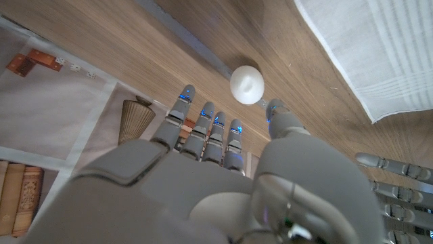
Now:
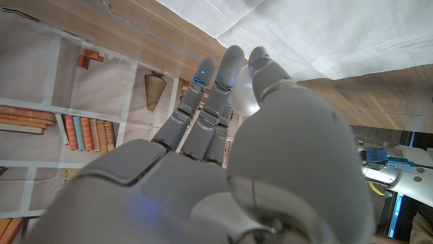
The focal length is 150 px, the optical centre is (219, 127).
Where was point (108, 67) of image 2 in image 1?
[66, 80]
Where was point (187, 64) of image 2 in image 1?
[193, 83]
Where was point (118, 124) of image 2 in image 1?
[54, 173]
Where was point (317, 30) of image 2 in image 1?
out of view
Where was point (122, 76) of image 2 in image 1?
[87, 97]
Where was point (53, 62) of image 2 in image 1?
out of view
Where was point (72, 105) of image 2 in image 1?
out of view
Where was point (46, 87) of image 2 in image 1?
out of view
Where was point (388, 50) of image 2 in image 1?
out of view
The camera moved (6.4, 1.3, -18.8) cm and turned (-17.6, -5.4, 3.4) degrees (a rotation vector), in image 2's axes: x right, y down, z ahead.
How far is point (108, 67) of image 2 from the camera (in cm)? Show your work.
Same point in image 1: (66, 80)
Lens distortion: small, but non-square pixels can throw off triangulation
Depth: about 49.4 cm
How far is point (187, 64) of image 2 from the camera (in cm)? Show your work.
Same point in image 1: (193, 83)
Lens distortion: small, but non-square pixels can throw off triangulation
Depth: about 43.9 cm
